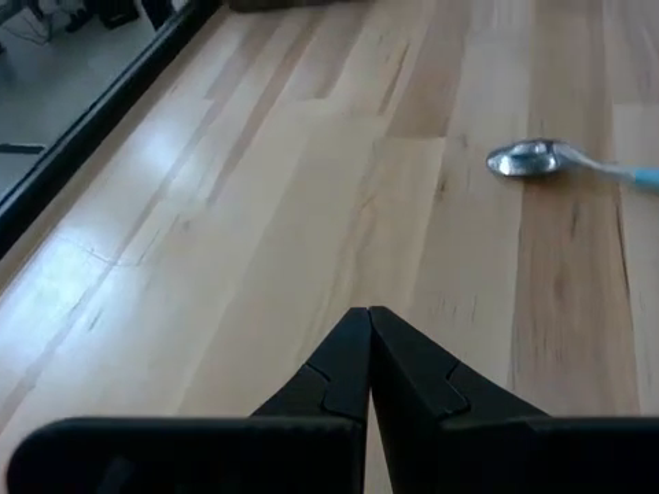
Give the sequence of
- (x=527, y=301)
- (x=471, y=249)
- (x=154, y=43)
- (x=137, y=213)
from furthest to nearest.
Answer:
(x=154, y=43), (x=137, y=213), (x=471, y=249), (x=527, y=301)

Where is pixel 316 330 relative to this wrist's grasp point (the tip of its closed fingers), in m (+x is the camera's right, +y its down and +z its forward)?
(-0.016, 0.018, 0.096)

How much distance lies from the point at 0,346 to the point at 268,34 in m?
0.328

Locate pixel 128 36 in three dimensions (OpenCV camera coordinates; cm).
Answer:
(-132.8, -139.1, 292.9)

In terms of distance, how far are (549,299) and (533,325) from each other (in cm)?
1.5

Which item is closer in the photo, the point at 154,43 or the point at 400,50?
the point at 400,50

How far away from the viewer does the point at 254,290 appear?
0.748 feet

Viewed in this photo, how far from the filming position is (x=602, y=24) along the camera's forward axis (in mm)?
300

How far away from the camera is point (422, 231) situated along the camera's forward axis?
0.743 ft

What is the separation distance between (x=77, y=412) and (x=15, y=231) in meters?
0.165

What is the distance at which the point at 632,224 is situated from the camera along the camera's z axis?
0.656 feet

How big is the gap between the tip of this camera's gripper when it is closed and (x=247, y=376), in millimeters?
108

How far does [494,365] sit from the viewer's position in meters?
0.175

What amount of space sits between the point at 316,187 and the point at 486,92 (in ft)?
0.416

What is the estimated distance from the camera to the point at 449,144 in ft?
0.858

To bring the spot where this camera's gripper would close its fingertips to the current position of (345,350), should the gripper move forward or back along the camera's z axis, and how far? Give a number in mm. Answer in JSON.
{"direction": "back", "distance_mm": 31}

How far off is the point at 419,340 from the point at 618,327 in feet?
0.434

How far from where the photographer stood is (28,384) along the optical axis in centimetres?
22.4

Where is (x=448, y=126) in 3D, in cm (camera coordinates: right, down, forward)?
(7.3, -7.3, 27.2)

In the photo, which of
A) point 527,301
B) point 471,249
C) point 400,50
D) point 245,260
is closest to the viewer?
point 527,301

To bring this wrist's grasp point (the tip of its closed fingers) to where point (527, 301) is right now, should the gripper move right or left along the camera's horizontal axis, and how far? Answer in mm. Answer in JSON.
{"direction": "right", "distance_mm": 74}

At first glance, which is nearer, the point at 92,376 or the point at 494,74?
the point at 92,376

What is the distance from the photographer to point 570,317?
18.0cm

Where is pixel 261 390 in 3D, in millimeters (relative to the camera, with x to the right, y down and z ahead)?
(-29, 62, 192)

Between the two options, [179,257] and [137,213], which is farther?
[137,213]

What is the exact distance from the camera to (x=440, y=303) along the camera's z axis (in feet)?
0.650

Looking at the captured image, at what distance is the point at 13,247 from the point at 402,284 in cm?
26.6
